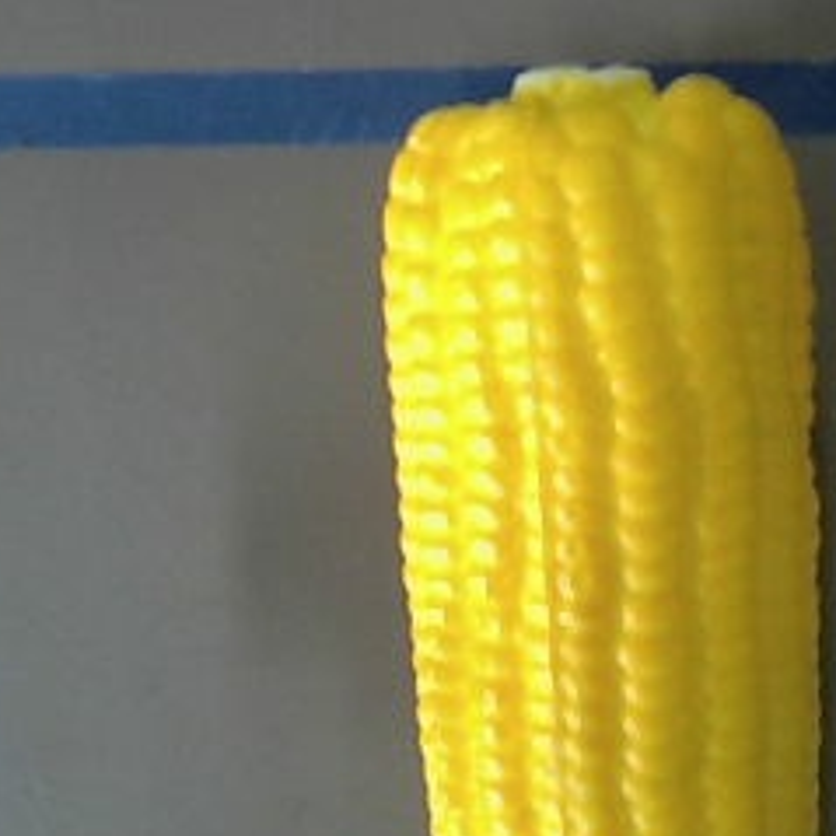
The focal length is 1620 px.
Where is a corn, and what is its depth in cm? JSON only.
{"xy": [599, 274], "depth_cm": 17.9}
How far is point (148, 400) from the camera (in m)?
0.230
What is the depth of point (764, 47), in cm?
22.0
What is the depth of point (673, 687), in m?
0.187
